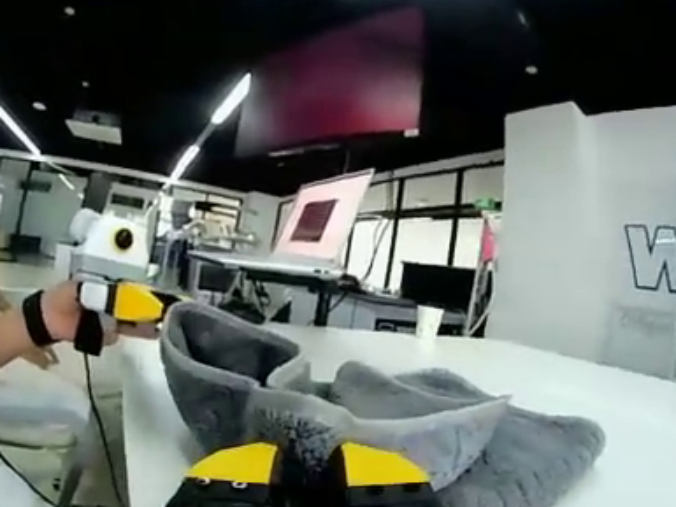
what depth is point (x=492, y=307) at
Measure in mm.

2665 mm

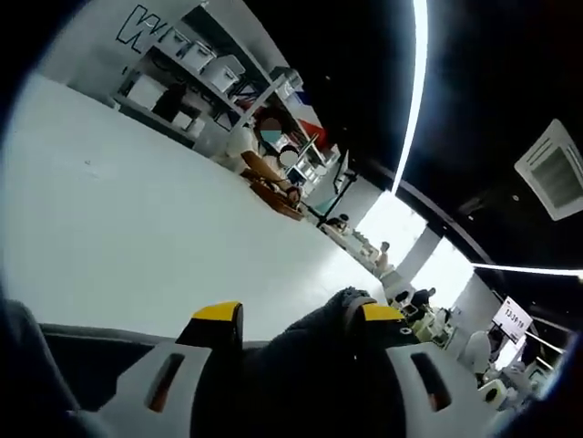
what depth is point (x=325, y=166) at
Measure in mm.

4614 mm

